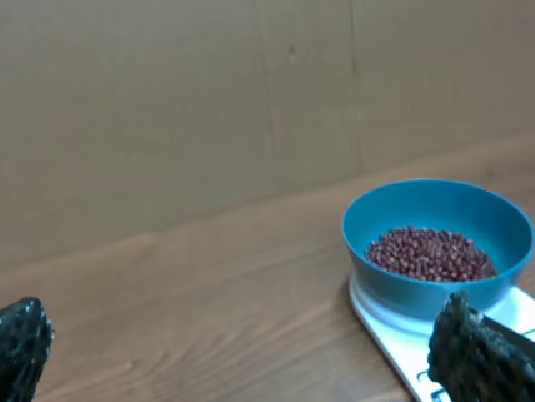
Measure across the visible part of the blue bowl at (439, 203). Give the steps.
Real size ≈ 15.9 cm
Edge pixels: (353, 261), (533, 228)
Apparent size = sqrt((533 - 353)^2 + (261 - 228)^2) = 183 px
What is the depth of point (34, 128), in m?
0.563
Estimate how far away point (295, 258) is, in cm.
53.1
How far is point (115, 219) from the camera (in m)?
0.642
